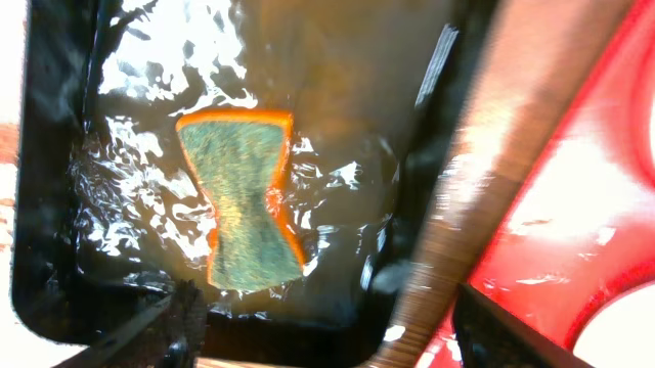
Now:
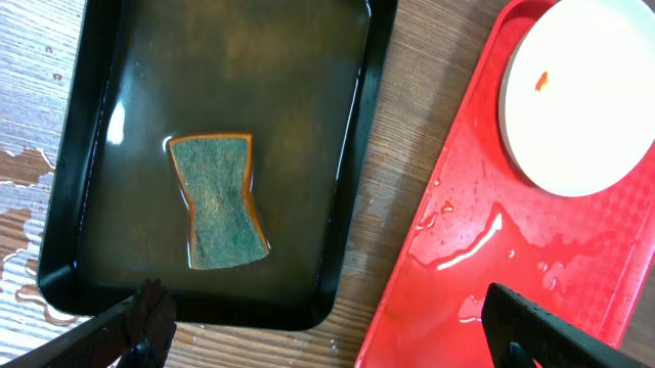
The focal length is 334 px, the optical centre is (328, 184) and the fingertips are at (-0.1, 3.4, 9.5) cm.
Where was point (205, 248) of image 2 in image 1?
[225, 263]
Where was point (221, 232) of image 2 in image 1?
[243, 250]
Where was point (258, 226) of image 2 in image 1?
[289, 236]
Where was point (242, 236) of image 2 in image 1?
[269, 252]
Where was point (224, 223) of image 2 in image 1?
[246, 237]
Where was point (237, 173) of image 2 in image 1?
[267, 172]
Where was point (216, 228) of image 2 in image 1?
[237, 244]
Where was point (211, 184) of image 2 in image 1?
[231, 186]
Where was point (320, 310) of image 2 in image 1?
[369, 343]
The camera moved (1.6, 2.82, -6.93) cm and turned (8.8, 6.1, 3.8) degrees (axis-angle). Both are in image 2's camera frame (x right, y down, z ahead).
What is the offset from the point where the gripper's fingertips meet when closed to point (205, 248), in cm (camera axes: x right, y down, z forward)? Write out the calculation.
Match in image 1: (225, 263)
Lens distortion: small
With the camera's turn undone = (225, 263) rotated by (-8.8, -6.1, -3.8) degrees = (186, 333)
Shift in y = 333 - 248 = 85 px
Pixels from centre = 333 - 184 = 149 px
Depth = (focal length × move down - pixels from centre × move ahead) / shift = (334 × 2.82 - 149 × (-6.93)) / 85 = (941.88 - (-1032.57)) / 85 = 1974.45 / 85 = 23.2 cm
Right of the camera = (x - centre x) × depth / focal length = (205 - 328) × 23.2 / 334 = -8.5 cm
Down from the camera = (y - centre y) × depth / focal length = (248 - 184) × 23.2 / 334 = 4.4 cm
From the fingertips = (right, down, depth) - fingertips = (-8.5, 4.4, 23.2) - (-0.1, 3.4, 9.5) = (-8.4, 1.0, 13.7) cm
Would closing now pinch that exact spot? no
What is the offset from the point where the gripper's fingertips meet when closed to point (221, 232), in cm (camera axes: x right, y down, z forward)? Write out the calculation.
Match in image 1: (243, 250)
Lens distortion: small
With the camera's turn undone = (243, 250) rotated by (-8.8, -6.1, -3.8) degrees = (206, 316)
Shift in y = 316 - 232 = 84 px
Pixels from centre = 316 - 184 = 132 px
Depth = (focal length × move down - pixels from centre × move ahead) / shift = (334 × 2.82 - 132 × (-6.93)) / 84 = (941.88 - (-914.76)) / 84 = 1856.64 / 84 = 22.1 cm
Right of the camera = (x - centre x) × depth / focal length = (221 - 328) × 22.1 / 334 = -7.1 cm
Down from the camera = (y - centre y) × depth / focal length = (232 - 184) × 22.1 / 334 = 3.2 cm
From the fingertips = (right, down, depth) - fingertips = (-7.1, 3.2, 22.1) - (-0.1, 3.4, 9.5) = (-7.0, -0.2, 12.6) cm
Would closing now pinch that exact spot? no
